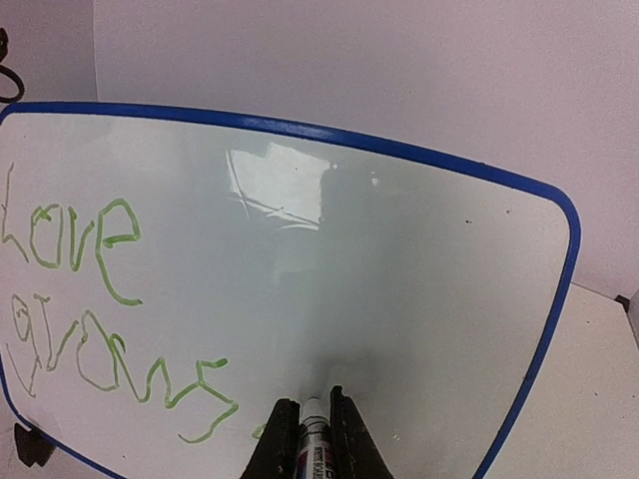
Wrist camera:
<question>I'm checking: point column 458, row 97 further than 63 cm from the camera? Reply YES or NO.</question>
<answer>NO</answer>
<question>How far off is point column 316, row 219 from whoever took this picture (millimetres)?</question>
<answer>125 mm</answer>
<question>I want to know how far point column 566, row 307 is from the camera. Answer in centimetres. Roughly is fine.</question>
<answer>37 cm</answer>
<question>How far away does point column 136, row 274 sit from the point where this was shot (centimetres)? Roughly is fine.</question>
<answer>13 cm</answer>
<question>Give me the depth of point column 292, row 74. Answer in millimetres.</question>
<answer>477 mm</answer>
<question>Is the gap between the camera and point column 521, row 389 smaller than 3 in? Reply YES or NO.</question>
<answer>NO</answer>
